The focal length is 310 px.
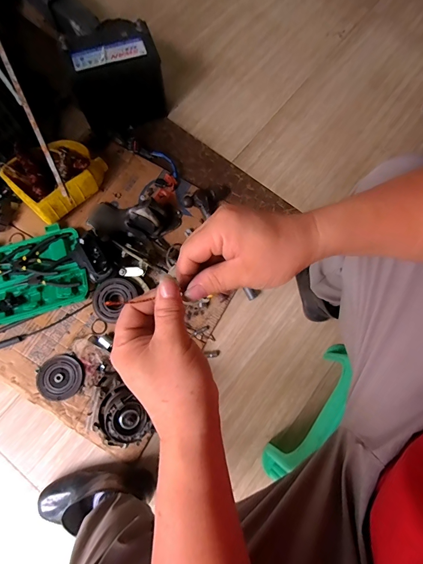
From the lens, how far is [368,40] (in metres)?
1.040

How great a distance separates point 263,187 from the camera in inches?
36.25

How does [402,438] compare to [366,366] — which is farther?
[366,366]

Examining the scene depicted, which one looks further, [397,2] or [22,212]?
[397,2]

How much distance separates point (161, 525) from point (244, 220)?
233 mm

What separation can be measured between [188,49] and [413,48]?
76.5 cm

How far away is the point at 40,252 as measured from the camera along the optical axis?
0.826 metres

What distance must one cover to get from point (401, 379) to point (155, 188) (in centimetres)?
74.1

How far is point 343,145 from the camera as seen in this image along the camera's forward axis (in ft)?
3.225

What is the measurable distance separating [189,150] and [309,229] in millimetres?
778

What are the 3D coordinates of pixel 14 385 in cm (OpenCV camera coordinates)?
(-47.8, 25.0, 75.9)

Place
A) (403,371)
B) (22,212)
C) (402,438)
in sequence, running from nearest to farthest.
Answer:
1. (402,438)
2. (403,371)
3. (22,212)

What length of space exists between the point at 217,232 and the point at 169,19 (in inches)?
47.95

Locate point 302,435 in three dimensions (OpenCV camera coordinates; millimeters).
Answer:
(219, 368, 752)

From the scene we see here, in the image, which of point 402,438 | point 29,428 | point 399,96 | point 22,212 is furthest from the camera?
point 399,96

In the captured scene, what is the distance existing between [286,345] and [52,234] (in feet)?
2.238

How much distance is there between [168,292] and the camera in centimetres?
25.4

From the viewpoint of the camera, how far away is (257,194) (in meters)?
0.914

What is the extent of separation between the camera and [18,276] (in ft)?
2.641

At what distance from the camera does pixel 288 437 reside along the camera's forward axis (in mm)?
748

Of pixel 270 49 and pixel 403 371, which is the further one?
pixel 270 49

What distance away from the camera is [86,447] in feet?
2.397

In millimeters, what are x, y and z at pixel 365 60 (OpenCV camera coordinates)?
(512, -735, 1040)
